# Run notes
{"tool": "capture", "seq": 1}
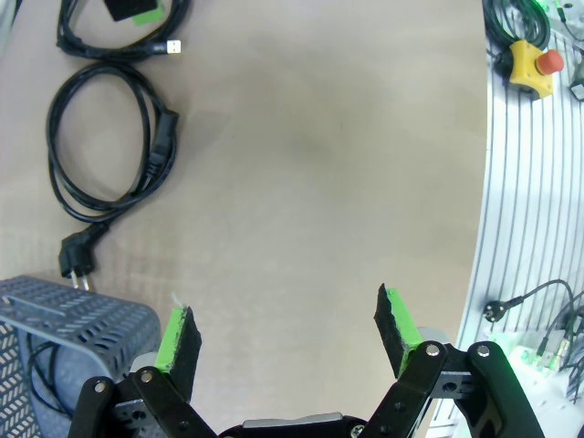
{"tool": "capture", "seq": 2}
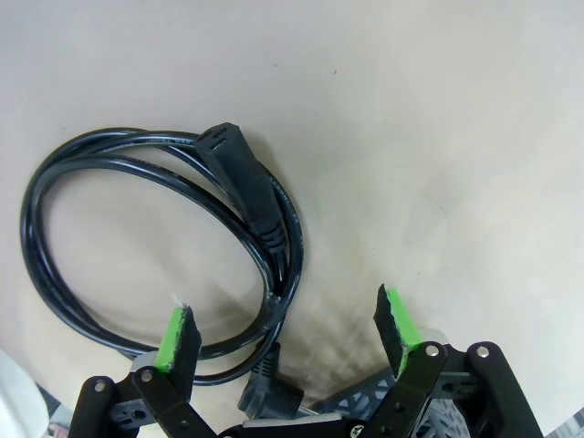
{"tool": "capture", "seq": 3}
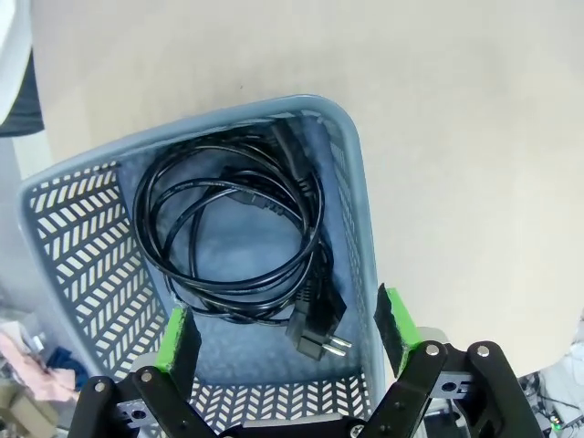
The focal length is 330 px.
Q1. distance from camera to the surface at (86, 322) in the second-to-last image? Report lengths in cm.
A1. 17.0 cm

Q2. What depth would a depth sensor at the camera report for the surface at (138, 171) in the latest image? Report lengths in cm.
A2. 28.6 cm

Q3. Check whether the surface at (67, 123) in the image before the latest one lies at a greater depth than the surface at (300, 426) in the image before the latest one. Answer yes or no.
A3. yes

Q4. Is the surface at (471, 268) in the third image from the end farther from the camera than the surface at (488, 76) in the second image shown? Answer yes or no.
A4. yes

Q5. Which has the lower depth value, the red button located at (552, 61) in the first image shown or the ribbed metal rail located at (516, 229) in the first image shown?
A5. the red button

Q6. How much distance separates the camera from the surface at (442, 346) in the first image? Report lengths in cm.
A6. 9.1 cm

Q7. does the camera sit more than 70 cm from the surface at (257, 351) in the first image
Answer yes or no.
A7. no

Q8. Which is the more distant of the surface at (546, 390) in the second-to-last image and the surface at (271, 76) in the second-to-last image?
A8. the surface at (546, 390) in the second-to-last image

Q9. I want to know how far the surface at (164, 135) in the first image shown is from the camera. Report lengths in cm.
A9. 25.6 cm

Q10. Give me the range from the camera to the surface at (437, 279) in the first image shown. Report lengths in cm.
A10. 30.8 cm

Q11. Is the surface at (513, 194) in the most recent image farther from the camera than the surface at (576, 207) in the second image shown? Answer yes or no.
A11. yes

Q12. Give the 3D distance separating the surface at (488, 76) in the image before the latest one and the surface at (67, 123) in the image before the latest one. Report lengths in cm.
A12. 21.2 cm

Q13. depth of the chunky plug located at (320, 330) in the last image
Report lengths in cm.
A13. 28.9 cm

